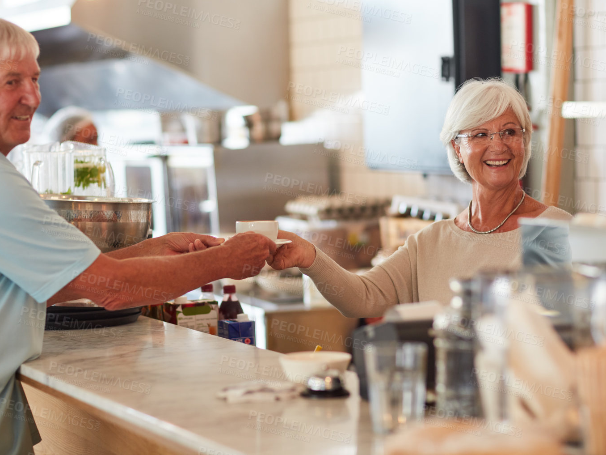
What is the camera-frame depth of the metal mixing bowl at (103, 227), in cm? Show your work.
Opposite edges: (40, 196), (152, 201)
Actual size parallel to the image plane ~ 34.9 cm
Size in the image = sqrt((152 - 40)**2 + (201 - 196)**2) = 112 px
Focal length ~ 820 px
Distance from the camera = focal length * actual size / size in the image = 820 * 34.9 / 112 = 255.5 cm
